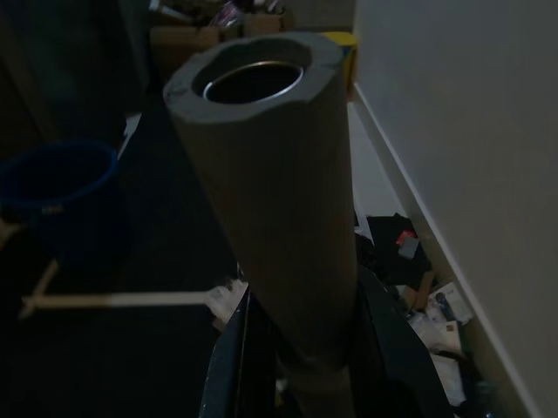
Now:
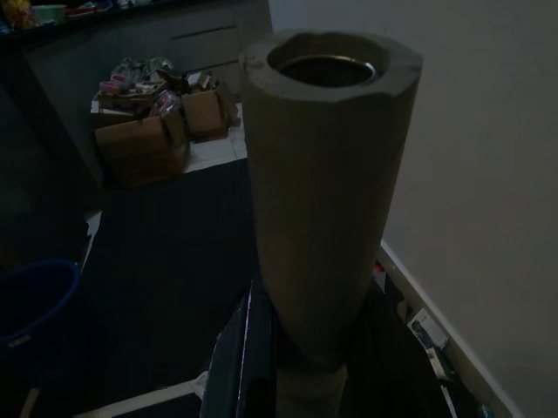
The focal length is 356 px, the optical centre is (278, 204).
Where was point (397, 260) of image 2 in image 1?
[436, 230]
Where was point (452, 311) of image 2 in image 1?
[487, 291]
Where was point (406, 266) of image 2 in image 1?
[445, 238]
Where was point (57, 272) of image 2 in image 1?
[94, 156]
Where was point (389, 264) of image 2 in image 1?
[424, 233]
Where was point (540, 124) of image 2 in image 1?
out of view
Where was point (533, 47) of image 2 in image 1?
out of view
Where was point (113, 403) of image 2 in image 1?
[127, 293]
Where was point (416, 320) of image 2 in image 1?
[441, 291]
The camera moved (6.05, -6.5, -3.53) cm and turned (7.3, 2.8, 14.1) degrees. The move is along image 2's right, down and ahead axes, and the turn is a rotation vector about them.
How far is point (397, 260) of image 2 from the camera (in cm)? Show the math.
Same point in image 1: (436, 230)
Lens distortion: small
With the camera's turn undone = (436, 230) rotated by (-7.3, -2.8, -14.1) degrees = (424, 238)
Parallax in x = 424 − 397 = 27 px
Pixels from centre = 424 − 278 = 146 px
Depth = (focal length × move right − pixels from centre × move ahead) ÷ parallax = (356 × 6.05 − 146 × (-3.53)) ÷ 27 = (2153.8 − (-515.38)) ÷ 27 = 2669.18 ÷ 27 = 98.9 cm
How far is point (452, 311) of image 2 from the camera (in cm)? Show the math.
Same point in image 1: (487, 291)
Lens distortion: small
With the camera's turn undone = (487, 291) rotated by (-7.3, -2.8, -14.1) degrees = (490, 285)
Parallax in x = 490 − 452 = 38 px
Pixels from centre = 490 − 278 = 212 px
Depth = (focal length × move right − pixels from centre × move ahead) ÷ parallax = (356 × 6.05 − 212 × (-3.53)) ÷ 38 = (2153.8 − (-748.36)) ÷ 38 = 2902.16 ÷ 38 = 76.4 cm
